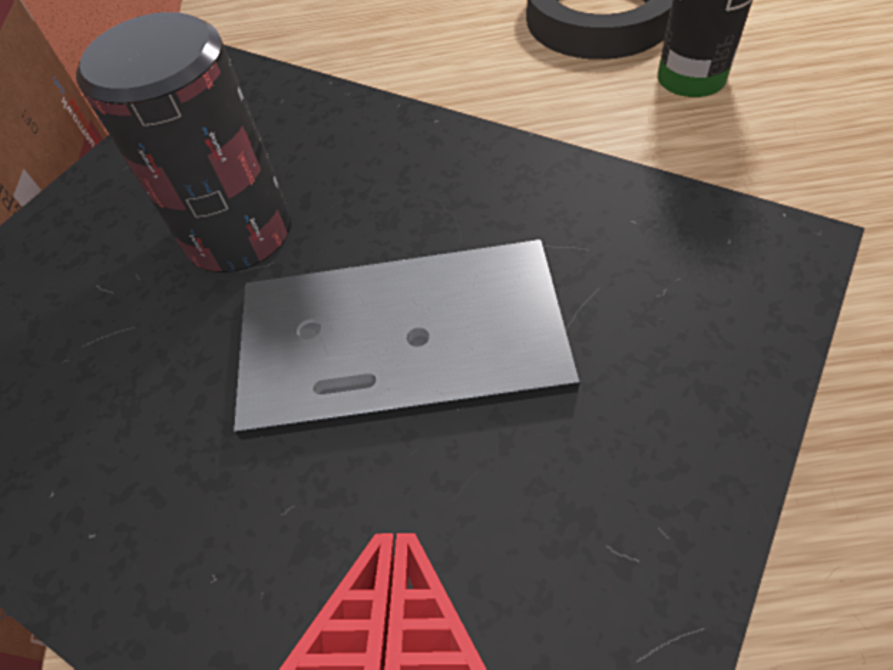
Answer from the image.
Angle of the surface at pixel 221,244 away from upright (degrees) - 0°
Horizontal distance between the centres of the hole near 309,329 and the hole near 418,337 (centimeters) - 5.7 centimeters
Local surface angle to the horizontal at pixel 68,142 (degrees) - 90°
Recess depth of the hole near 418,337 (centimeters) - 0.8 centimeters
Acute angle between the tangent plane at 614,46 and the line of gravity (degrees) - 0°
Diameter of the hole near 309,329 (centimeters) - 1.2 centimeters
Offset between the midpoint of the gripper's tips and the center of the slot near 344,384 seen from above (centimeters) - 11.2 centimeters
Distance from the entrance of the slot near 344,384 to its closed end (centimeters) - 0.9 centimeters
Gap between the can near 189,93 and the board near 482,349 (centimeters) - 1.6 centimeters
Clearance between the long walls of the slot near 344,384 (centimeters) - 0.8 centimeters
